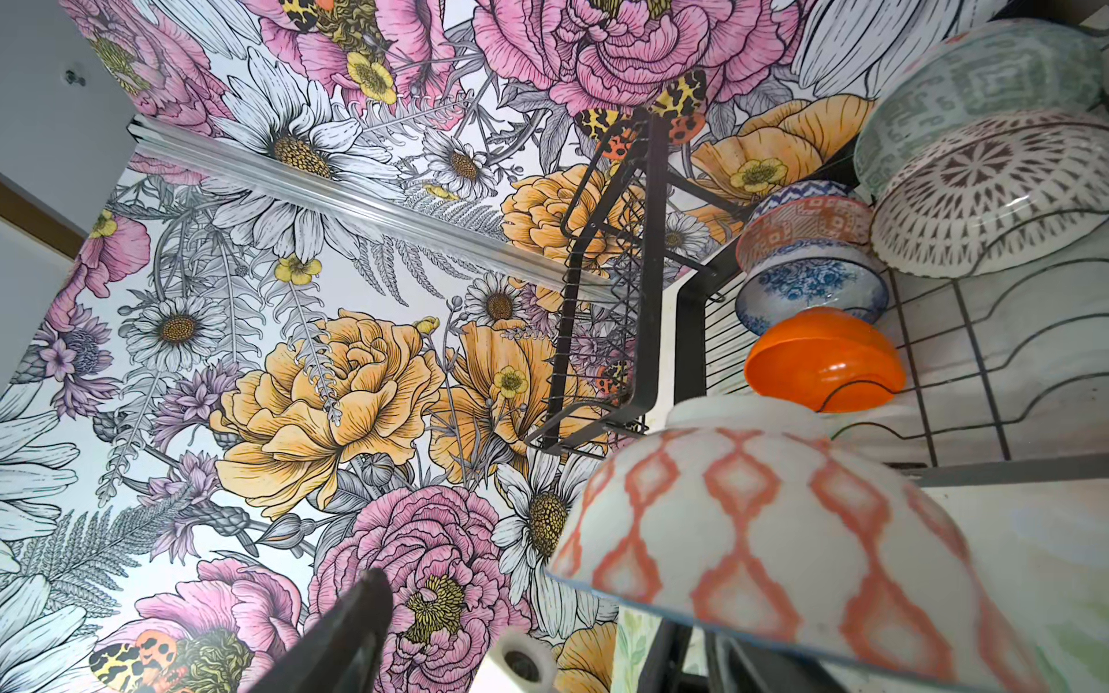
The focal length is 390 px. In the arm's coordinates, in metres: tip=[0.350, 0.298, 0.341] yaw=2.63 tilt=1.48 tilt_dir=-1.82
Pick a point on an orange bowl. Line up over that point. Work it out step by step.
Orange bowl: at (818, 362)
Spot straight below the gripper: (569, 587)
Error right in the image ≈ -0.045 m (measured parallel to the ground, though from here the point appears right of the landing spot)
Error up in the image ≈ 0.225 m
Image right, in the arm's axes = (cos(yaw), sin(yaw)) = (cos(2.63), sin(2.63)) = (-0.872, 0.490)
Image up, in the arm's axes = (-sin(yaw), cos(yaw)) = (-0.490, -0.872)
Move = error right · image right + error up · image up = -0.045 · (-0.872, 0.490) + 0.225 · (-0.490, -0.872) = (-0.071, -0.218) m
Target = tip + move = (0.350, 0.298) + (-0.071, -0.218) = (0.279, 0.080) m
Distance to move = √((-0.071)² + (-0.218)²) = 0.229 m
Lined up to begin with (within 0.02 m)? 0.229 ≥ 0.02, so no
